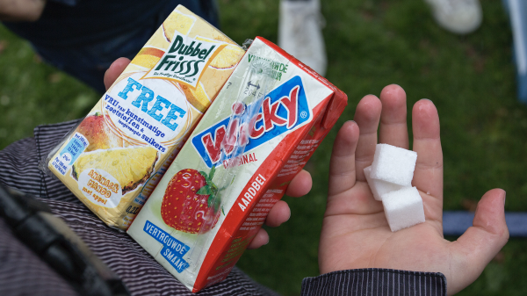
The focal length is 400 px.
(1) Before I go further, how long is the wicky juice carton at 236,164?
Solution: That's around 0.111 meters.
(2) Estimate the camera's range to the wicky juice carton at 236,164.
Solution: About 0.179 meters from the camera.
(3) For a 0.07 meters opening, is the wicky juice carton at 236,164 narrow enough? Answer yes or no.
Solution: Yes
